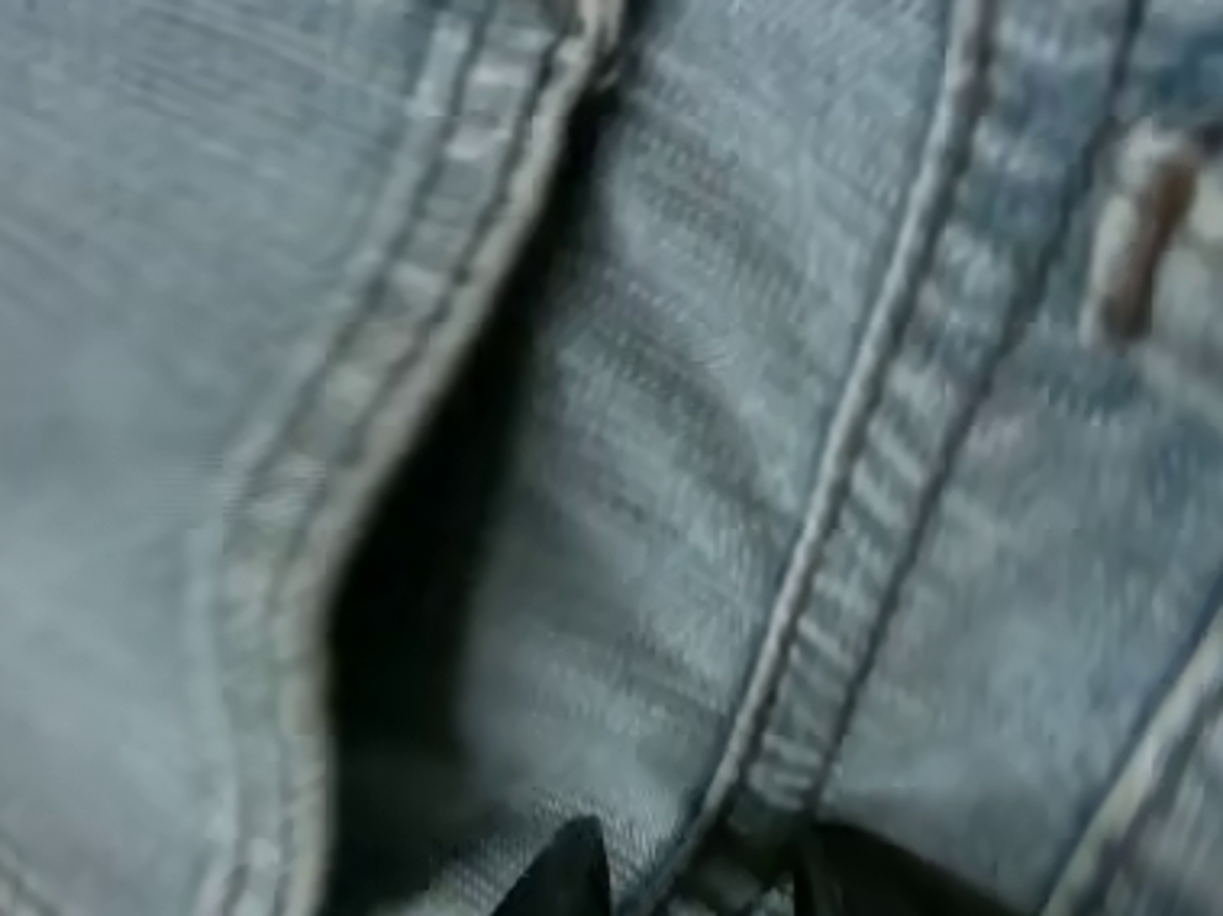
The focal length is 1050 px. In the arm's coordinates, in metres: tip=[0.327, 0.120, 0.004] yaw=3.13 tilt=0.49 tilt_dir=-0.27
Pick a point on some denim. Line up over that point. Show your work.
Denim: pixel (505, 375)
Where the gripper would land: (739, 855)
Offset right in the picture: about -0.028 m
Offset up in the picture: about 0.042 m
Picture right, in the arm's axes = (cos(yaw), sin(yaw)) = (cos(3.13), sin(3.13)) = (-1.000, 0.012)
Picture up, in the arm's axes = (-sin(yaw), cos(yaw)) = (-0.012, -1.000)
Move = offset right * picture right + offset up * picture up = -0.028 * (-1.000, 0.012) + 0.042 * (-0.012, -1.000) = (0.027, -0.042) m
Goal = tip + move = (0.327, 0.120) + (0.027, -0.042) = (0.354, 0.078) m
Length of the move = sqrt(0.027^2 + (-0.042)^2) = 0.050 m
Lined up before the move (within 0.02 m)? 0.050 >= 0.02, so no
